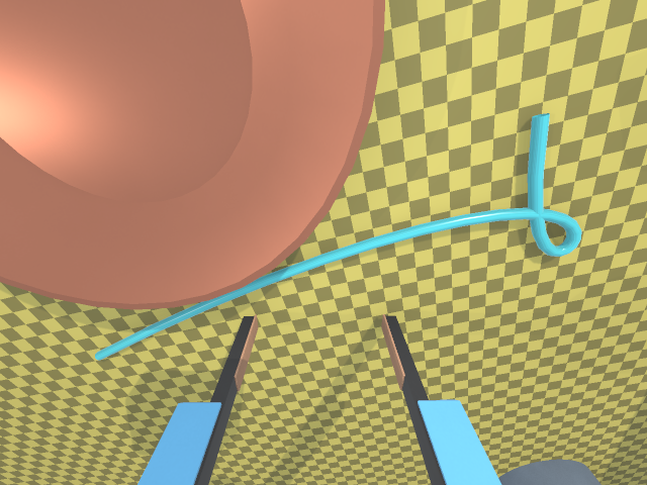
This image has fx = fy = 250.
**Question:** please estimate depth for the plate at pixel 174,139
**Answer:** Approx. 9.6cm.

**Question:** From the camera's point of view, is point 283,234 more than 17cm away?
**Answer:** No.

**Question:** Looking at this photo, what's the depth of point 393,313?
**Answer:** Approx. 14.3cm.

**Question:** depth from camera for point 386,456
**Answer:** Approx. 21.2cm.

